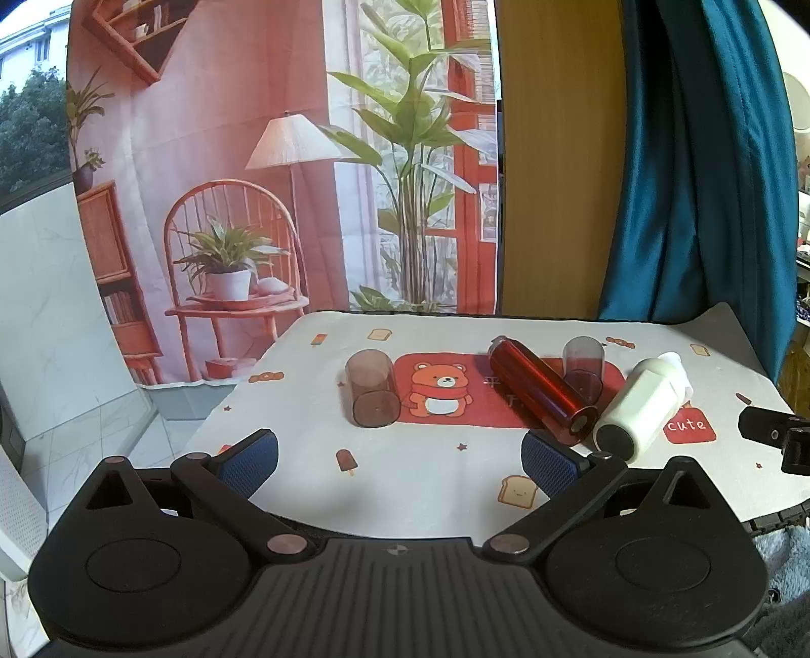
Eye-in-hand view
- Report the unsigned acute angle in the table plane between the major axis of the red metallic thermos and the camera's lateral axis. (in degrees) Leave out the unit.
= 66
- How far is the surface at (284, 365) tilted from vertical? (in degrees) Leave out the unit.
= 90
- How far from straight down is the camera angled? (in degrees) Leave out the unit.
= 63
